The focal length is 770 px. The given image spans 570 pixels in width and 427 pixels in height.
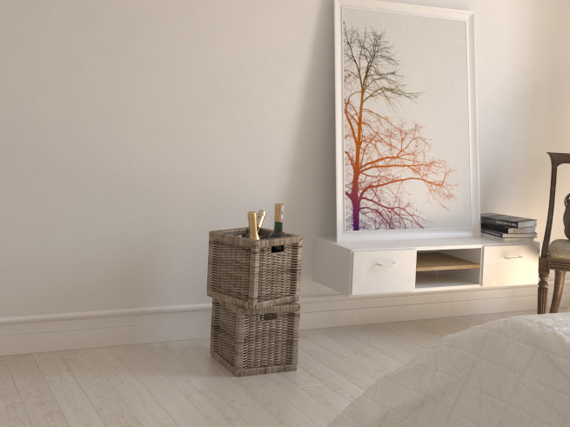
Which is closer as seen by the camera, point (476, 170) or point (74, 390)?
point (74, 390)

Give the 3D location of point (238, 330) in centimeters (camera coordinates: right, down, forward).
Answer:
(-18, 45, 307)

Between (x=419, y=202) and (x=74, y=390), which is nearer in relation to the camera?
(x=74, y=390)

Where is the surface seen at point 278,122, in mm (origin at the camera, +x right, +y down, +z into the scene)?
(-28, -428, 3585)

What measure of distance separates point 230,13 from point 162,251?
111cm

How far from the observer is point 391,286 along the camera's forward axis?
11.8 ft

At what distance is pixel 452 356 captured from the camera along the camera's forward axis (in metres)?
2.27

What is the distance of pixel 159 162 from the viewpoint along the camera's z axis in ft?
11.0

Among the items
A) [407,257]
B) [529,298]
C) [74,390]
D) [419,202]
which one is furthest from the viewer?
[529,298]

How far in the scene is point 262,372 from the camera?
3144mm

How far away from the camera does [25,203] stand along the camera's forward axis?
3100mm

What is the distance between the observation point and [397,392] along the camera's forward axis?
2.35m

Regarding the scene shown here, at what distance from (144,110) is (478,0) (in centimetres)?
192

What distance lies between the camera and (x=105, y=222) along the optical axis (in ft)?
10.7

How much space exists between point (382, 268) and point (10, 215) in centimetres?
164

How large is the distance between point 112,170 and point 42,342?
30.2 inches

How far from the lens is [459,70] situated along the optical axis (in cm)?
396

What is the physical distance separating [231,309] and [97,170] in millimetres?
809

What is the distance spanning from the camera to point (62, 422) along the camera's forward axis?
2.57m

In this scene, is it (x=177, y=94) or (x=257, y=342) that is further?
(x=177, y=94)

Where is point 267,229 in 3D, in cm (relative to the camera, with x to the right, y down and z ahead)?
(-8, 6, 332)

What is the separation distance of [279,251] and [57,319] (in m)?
0.97

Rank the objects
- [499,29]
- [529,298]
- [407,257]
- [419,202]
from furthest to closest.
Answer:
1. [529,298]
2. [499,29]
3. [419,202]
4. [407,257]
